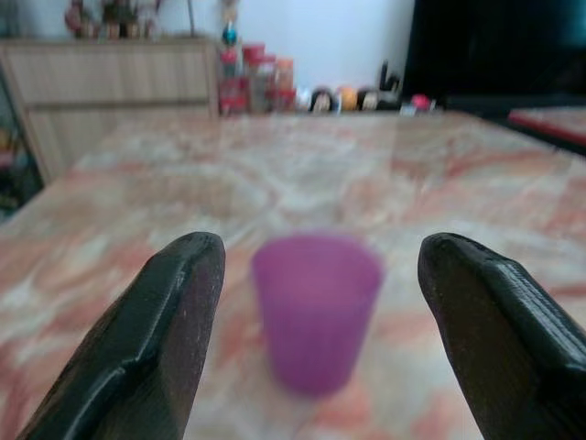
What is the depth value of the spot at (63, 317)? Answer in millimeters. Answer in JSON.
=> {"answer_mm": 287}
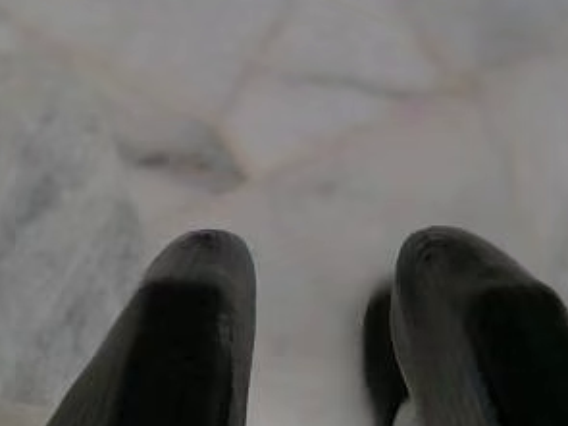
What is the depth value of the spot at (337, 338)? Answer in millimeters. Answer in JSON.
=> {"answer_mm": 684}
